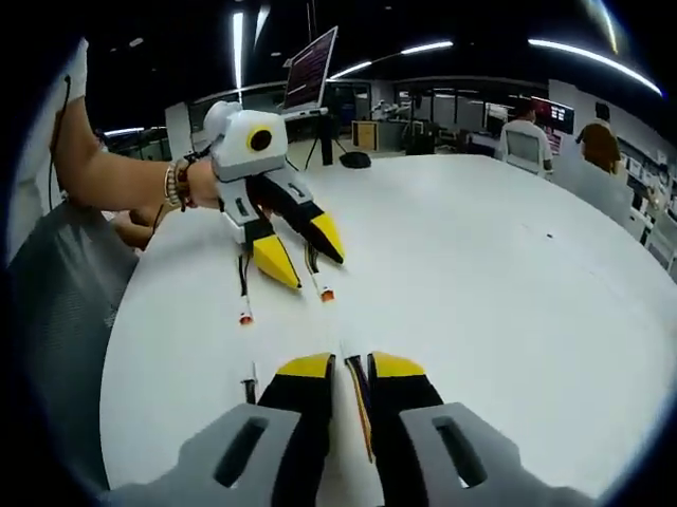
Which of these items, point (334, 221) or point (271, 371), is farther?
point (334, 221)

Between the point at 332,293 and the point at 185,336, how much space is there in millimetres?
136

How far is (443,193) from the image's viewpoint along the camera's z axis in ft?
1.202

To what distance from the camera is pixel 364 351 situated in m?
0.139

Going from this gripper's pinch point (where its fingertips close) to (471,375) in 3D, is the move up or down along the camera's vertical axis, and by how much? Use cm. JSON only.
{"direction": "down", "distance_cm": 2.2}

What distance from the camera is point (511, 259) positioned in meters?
0.206

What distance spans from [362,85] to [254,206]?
6.078 metres

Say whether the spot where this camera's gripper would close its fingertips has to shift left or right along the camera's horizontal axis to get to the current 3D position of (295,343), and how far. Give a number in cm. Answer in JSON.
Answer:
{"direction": "left", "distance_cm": 4.6}

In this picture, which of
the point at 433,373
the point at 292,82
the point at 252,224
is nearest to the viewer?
the point at 433,373

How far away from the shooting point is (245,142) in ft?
0.558

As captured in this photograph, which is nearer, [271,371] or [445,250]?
[271,371]

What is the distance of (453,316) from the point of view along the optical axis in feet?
0.511

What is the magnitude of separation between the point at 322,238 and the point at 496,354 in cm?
17.6

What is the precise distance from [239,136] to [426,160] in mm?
602

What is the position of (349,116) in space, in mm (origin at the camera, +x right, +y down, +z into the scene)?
(94, -3454, 4714)

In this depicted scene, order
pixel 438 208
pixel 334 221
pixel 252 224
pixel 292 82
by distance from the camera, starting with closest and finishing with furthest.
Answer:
pixel 252 224, pixel 334 221, pixel 438 208, pixel 292 82

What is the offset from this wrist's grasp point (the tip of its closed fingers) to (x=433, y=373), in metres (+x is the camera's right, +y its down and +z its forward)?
(0.044, 0.018, -0.007)

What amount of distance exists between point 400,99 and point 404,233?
5788 millimetres

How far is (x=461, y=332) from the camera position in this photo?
0.468ft

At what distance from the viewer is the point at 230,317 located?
0.540ft

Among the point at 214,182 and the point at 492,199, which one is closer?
the point at 214,182

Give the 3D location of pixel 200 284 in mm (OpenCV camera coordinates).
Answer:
(-153, 29, 198)

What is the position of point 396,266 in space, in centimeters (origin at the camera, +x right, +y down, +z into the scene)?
(4.8, 0.9, 20.9)

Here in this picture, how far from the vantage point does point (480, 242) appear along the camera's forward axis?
23.5 cm

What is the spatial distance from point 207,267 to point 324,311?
6.09 inches

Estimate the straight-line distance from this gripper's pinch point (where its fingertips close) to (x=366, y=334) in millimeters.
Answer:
23

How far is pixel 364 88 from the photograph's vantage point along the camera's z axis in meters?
4.485
